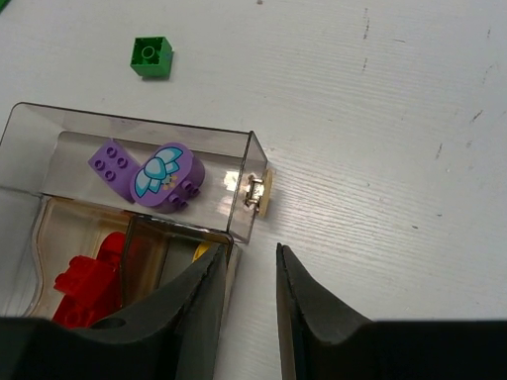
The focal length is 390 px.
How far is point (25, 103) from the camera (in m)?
0.342
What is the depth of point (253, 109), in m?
0.366
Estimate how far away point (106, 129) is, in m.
0.359
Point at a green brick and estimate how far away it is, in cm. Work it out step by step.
Position in the image: (152, 54)
Endpoints: (151, 77), (153, 37)
Size in the image = √((153 - 151)² + (77 - 37)²) = 40 px
Real size ≈ 3.8 cm
Depth = focal length × real size / size in the image = 390 × 3.8 / 40 = 37.0 cm
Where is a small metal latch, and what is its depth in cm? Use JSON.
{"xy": [258, 195], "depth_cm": 30.6}
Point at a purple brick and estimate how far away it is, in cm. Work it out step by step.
Position in the image: (115, 166)
Endpoints: (106, 184), (132, 158)
Size in the image = √((132 - 106)² + (184 - 158)²) = 37 px
Real size ≈ 3.2 cm
Depth = focal length × real size / size in the image = 390 × 3.2 / 37 = 33.7 cm
